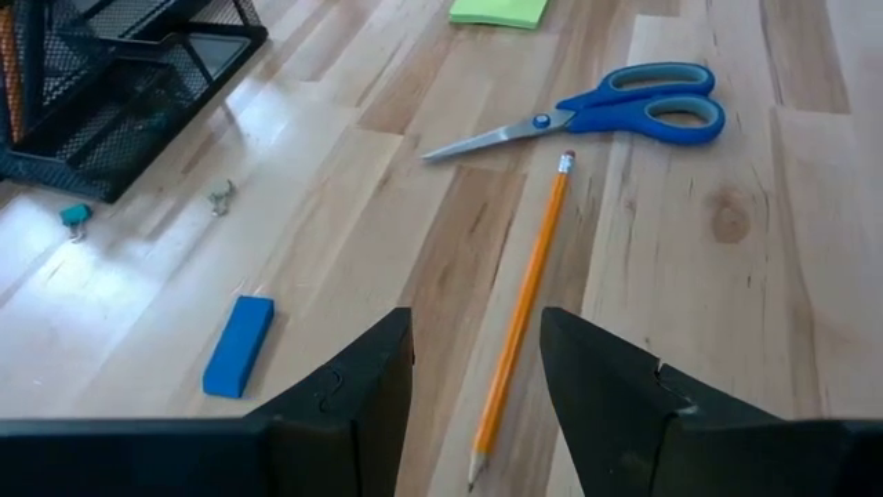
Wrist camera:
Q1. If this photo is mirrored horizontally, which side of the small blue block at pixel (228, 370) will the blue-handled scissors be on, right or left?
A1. left

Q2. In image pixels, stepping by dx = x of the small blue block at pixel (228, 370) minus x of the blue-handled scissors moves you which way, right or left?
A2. left

